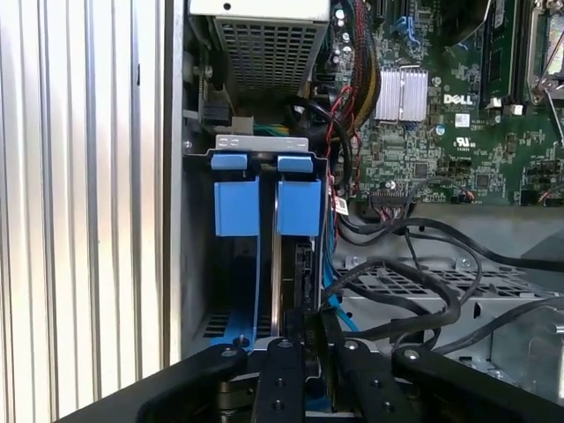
Prompt: depth of the disk at x=294, y=282
A rough figure will do.
Response: 7 in

Prompt: Give an estimate of the distance between the disk at x=294, y=282 and the perforated metal cage at x=406, y=283. A rough figure will do.
Response: 5 in

Prompt: nearer the camera? the perforated metal cage at x=406, y=283 or point x=121, y=137
Response: The perforated metal cage at x=406, y=283

